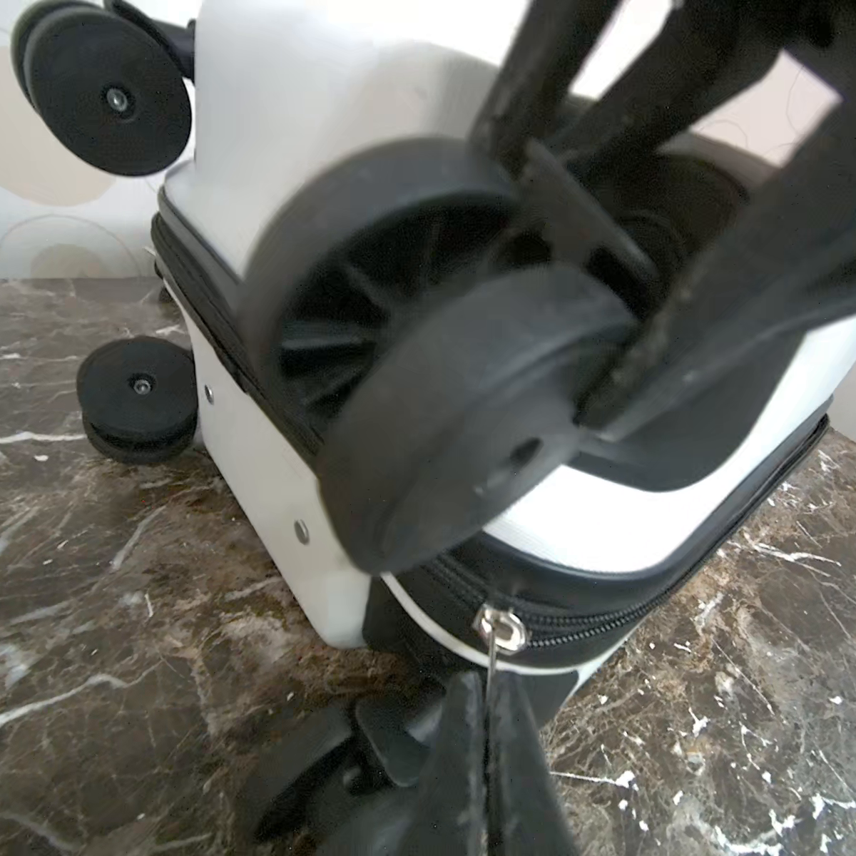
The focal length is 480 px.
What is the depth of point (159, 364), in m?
0.275
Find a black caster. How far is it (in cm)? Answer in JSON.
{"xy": [138, 379], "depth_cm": 26.9}
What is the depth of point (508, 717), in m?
0.079
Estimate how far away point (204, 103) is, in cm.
18.7
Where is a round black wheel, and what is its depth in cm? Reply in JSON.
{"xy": [104, 81], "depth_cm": 17.4}
